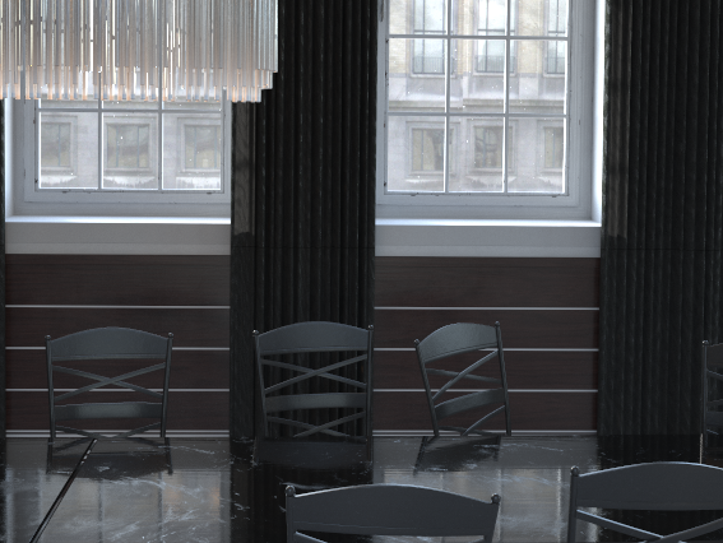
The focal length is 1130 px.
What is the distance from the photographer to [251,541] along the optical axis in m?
2.58

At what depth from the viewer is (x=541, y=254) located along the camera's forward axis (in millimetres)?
4752

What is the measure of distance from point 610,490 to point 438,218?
2803mm

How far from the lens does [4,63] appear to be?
2668 mm

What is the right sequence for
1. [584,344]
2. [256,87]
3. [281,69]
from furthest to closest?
1. [584,344]
2. [281,69]
3. [256,87]

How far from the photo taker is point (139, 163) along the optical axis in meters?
4.98

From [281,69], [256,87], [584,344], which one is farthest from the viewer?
[584,344]

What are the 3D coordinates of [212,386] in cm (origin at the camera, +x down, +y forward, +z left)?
(48, 476, 62)

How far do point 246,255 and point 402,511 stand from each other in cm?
258

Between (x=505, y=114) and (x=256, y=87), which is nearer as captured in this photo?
(x=256, y=87)

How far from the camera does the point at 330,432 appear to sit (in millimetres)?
3885

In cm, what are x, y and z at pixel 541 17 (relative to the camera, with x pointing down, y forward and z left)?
(-114, 498, -80)

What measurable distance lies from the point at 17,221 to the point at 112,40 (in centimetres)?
219

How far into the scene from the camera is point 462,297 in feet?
15.6

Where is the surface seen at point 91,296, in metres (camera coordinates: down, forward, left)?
(0.10, 4.69, 1.12)

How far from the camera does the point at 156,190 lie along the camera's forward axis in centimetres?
498

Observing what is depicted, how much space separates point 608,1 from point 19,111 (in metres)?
2.57

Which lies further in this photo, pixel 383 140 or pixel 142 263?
pixel 383 140

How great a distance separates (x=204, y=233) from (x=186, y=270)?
0.17 m

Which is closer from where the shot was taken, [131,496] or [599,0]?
[131,496]

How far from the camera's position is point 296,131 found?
459 cm

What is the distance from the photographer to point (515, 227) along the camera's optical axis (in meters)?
4.73

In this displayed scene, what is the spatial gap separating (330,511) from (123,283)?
107 inches
